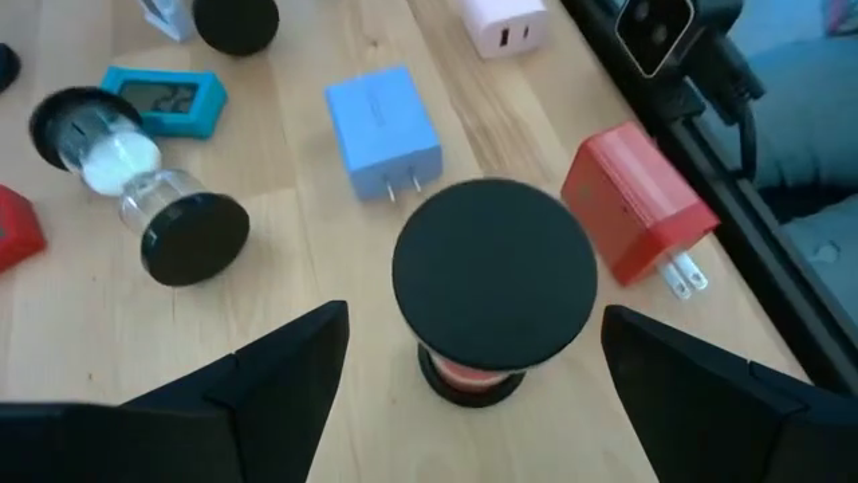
I need the offset from my fingertips to the blue plug block at (389, 141) along my own left/right, up/down and forward/back axes.
=> Left by 3.1 centimeters / up by 3.2 centimeters / forward by 11.0 centimeters.
Operator question: how far should I jog the arm left/right and up/down to center on the red plug block at (645, 216)?
=> Right by 7.0 centimeters / up by 1.0 centimeters.
How far away along the pointing direction is the red plug block at (645, 216) from the gripper fingertips?
=> 6.2 centimeters.
